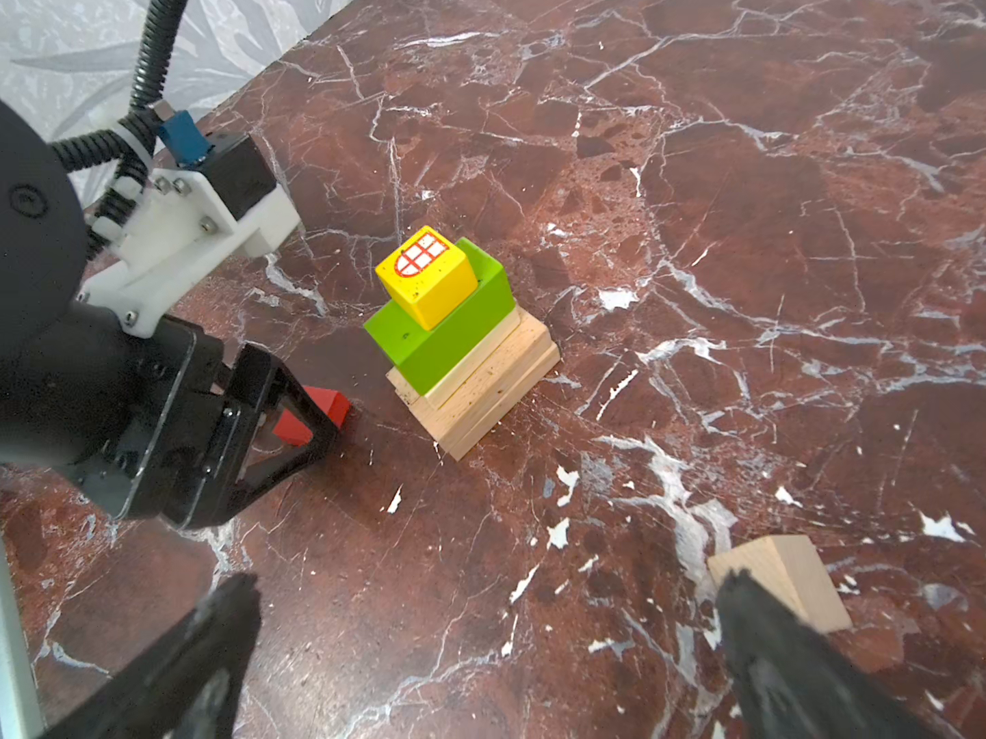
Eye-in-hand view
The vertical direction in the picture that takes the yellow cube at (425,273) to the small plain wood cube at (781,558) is down.
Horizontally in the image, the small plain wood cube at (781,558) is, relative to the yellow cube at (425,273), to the right.
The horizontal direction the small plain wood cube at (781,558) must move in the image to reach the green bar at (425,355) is left.
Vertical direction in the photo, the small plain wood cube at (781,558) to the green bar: up.
